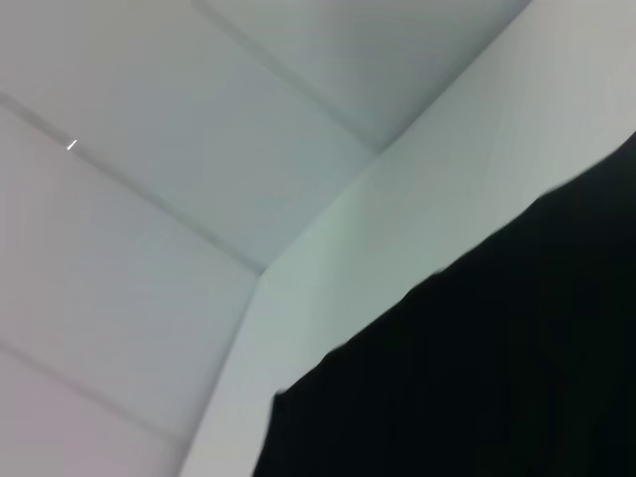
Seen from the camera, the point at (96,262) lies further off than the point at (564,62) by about 0.46 m.
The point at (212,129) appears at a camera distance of 1.06 m.
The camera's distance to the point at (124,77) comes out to 1.02 m.
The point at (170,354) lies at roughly 1.08 m from the camera.
